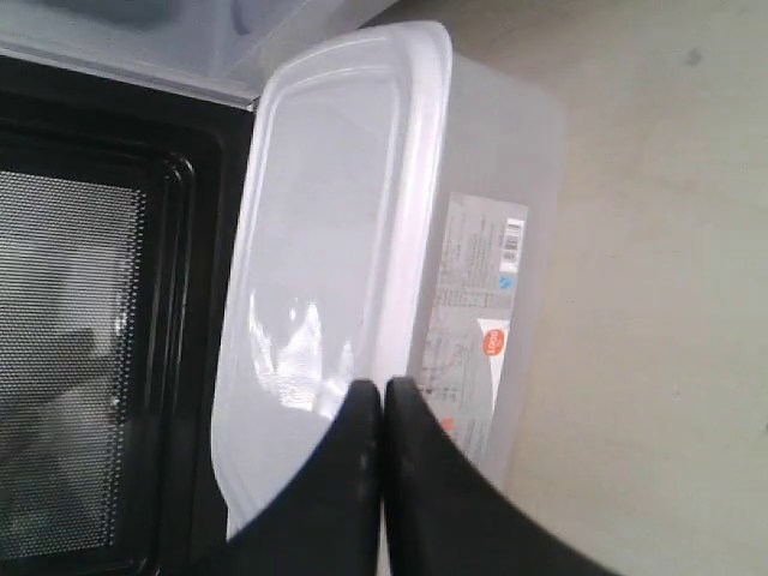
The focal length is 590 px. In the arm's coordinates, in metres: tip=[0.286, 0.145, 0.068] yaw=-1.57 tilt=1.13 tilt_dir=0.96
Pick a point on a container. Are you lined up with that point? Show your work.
Container: at (399, 209)
Spot straight below the gripper: (646, 414)
Offset right in the image ~ -0.023 m
Offset up in the image ~ 0.053 m
Image right, in the arm's axes = (cos(yaw), sin(yaw)) = (cos(-1.57), sin(-1.57)) = (0.001, -1.000)
Image up, in the arm's axes = (-sin(yaw), cos(yaw)) = (1.000, 0.001)
Move = offset right * image right + offset up * image up = -0.023 * (0.001, -1.000) + 0.053 * (1.000, 0.001) = (0.053, 0.023) m
Target = tip + move = (0.286, 0.145) + (0.053, 0.023) = (0.339, 0.168) m
Distance to move = sqrt(0.053**2 + 0.023**2) = 0.058 m
Lined up (within 0.02 m)? 0.058 >= 0.02, so no
